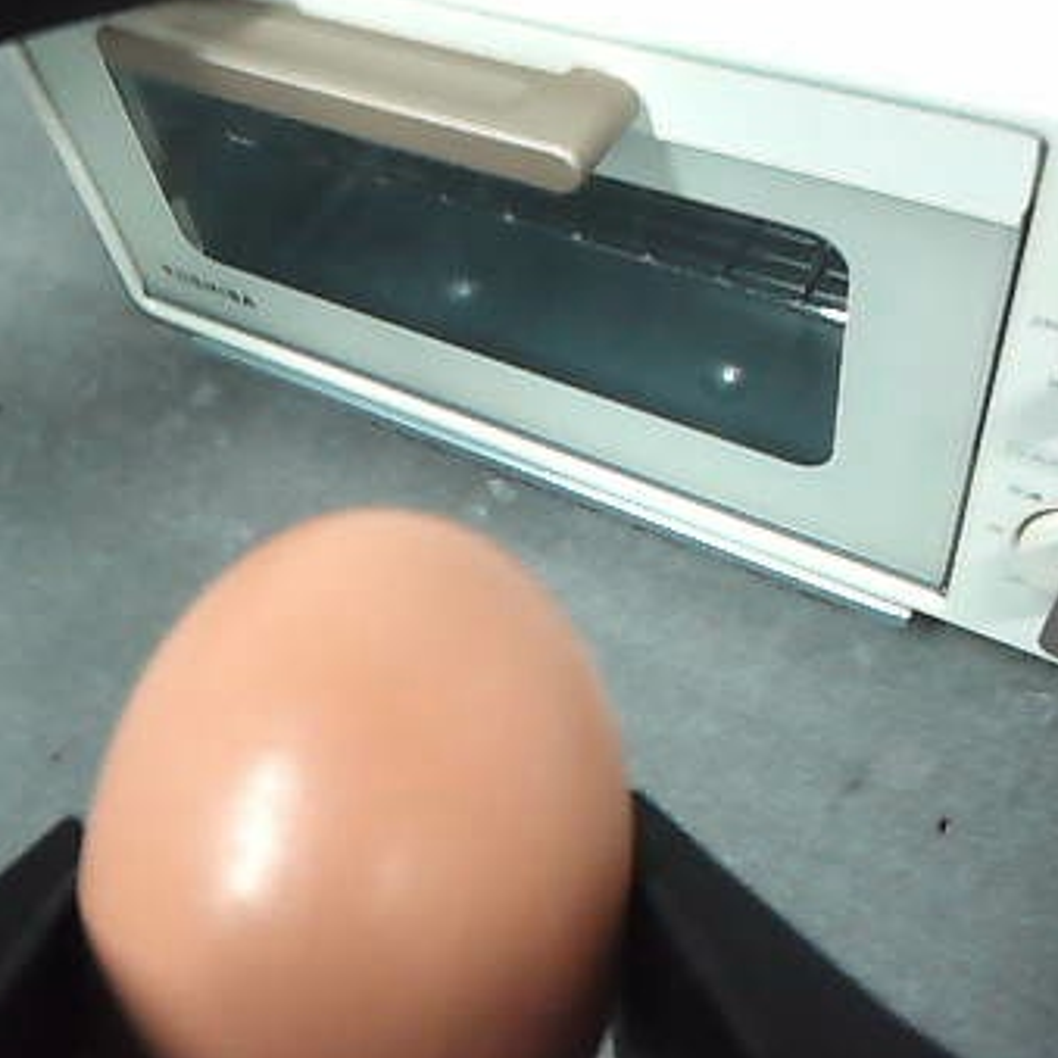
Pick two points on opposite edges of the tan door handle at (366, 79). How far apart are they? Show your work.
Physical size ~ 2.5 cm
Edges: (351, 137), (379, 34)
Size in the image = sqrt((379 - 351)**2 + (137 - 34)**2) = 107 px
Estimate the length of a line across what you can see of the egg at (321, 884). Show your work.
Physical size ~ 3.9 cm
Edges: (79, 884), (625, 884)
Size in the image = 625 - 79 = 546 px
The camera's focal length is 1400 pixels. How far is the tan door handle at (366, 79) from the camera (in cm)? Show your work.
Distance = focal length * physical size / size in the image = 1400 * 2.5 / 107 = 32.7 cm
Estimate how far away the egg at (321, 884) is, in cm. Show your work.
Distance = focal length * physical size / size in the image = 1400 * 3.9 / 546 = 10.0 cm
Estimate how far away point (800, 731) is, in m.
0.41
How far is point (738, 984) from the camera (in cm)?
8.7
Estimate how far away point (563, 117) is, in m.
0.30
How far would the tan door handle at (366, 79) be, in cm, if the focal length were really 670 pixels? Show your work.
Distance = focal length * physical size / size in the image = 670 * 2.5 / 107 = 15.7 cm
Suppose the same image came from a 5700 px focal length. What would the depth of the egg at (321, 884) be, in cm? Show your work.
Distance = focal length * physical size / size in the image = 5700 * 3.9 / 546 = 40.7 cm
